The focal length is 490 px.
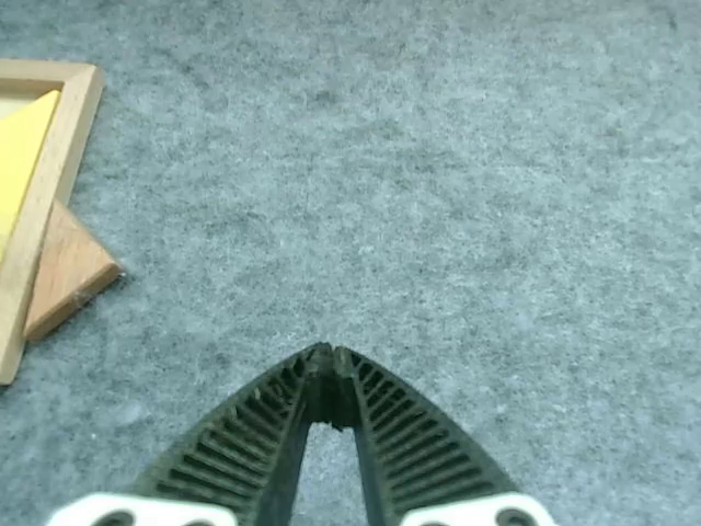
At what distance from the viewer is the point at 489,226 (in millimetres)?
182

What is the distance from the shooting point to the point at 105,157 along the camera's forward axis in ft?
0.610

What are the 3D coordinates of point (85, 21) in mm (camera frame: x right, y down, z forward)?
(-118, -103, 211)

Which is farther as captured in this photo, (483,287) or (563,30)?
(563,30)

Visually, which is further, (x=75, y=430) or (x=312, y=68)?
(x=312, y=68)

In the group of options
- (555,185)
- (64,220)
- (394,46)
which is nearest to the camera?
(64,220)

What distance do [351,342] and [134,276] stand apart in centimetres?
7.7

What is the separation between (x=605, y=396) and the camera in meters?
0.161

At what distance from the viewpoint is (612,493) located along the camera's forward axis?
0.492ft

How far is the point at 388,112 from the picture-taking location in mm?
200

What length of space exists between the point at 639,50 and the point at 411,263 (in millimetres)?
147

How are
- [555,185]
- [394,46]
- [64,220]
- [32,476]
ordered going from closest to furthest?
[32,476] < [64,220] < [555,185] < [394,46]

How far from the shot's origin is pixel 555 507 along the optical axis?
0.148 meters

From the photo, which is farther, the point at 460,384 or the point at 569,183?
the point at 569,183

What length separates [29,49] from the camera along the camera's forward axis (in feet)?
0.667

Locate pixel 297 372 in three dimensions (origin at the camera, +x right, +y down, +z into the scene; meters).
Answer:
(-0.015, 0.025, 0.115)

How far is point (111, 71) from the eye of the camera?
0.660 ft

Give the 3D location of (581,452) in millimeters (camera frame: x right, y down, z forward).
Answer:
(68, 59, 154)

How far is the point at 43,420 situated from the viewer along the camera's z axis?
5.91 inches

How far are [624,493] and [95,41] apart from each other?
10.13 inches

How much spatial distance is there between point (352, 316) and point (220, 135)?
8.8 cm

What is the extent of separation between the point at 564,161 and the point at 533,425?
4.02 inches

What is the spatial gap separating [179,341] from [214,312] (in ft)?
0.046
